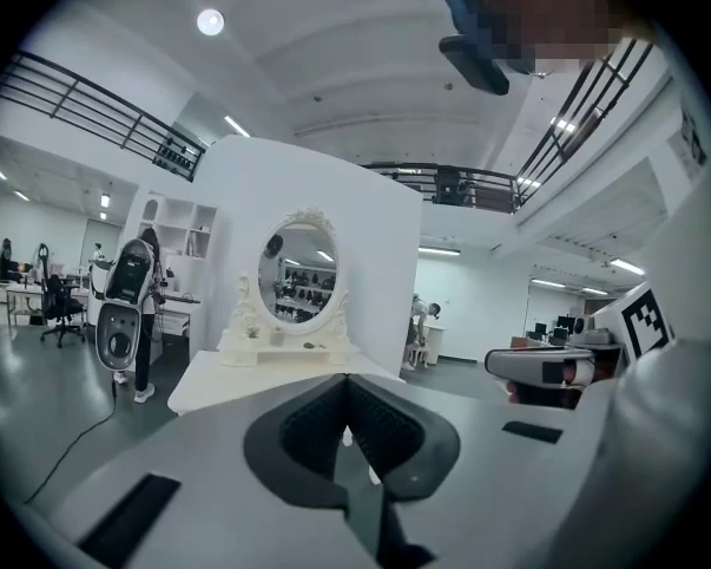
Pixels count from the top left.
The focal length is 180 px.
Input: Quick one: depth of the point at (x=311, y=235)?
Output: 3.2 feet
Input: So how far is the point at (x=265, y=133) from the point at (x=355, y=148)?
Output: 9.0 feet
Input: Based on this photo, what's the distance between the point at (x=212, y=374) and the point at (x=271, y=345)?
Output: 1.0 feet
Input: Which sits further from the lens, the point at (x=215, y=158) or the point at (x=355, y=148)?
Output: the point at (x=355, y=148)
